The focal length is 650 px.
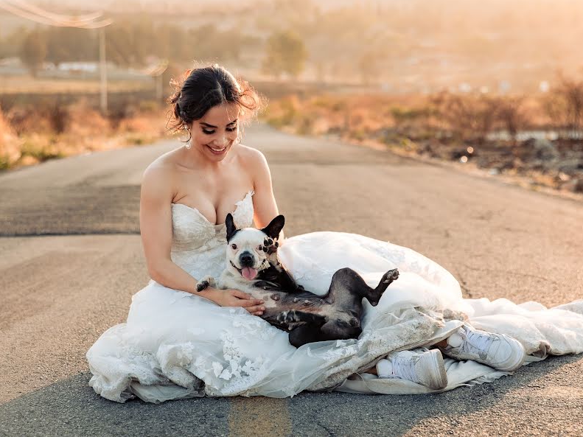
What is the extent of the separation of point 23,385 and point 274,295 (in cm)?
152

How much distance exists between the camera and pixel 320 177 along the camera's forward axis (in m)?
14.1

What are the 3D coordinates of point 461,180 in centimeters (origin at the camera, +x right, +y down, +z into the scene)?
(355, -79, 1359)

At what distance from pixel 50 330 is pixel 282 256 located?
1.88 meters

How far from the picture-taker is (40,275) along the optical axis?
646 cm

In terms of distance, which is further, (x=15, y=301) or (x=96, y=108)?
(x=96, y=108)

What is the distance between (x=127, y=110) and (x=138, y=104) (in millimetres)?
20753

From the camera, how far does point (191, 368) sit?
3534 millimetres

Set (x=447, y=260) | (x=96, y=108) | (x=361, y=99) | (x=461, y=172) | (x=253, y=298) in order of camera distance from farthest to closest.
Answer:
(x=361, y=99), (x=96, y=108), (x=461, y=172), (x=447, y=260), (x=253, y=298)

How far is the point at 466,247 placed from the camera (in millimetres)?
7440

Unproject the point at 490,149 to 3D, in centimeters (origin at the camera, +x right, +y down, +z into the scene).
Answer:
(641, -223, 2091)

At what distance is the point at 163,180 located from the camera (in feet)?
13.3

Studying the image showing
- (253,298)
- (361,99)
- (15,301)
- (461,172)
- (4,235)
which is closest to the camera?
(253,298)

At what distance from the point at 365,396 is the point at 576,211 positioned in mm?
7504

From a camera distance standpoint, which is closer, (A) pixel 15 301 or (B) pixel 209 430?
(B) pixel 209 430

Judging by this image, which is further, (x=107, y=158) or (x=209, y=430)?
(x=107, y=158)

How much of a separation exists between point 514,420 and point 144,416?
184cm

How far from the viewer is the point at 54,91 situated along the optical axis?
6885 cm

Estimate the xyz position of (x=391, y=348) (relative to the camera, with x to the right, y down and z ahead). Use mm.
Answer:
(541, 704, 3513)

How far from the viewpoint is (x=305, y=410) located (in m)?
3.30

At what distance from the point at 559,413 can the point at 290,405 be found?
1352 millimetres

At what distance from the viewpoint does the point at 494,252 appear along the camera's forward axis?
7149 millimetres

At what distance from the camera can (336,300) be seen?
3.64 m
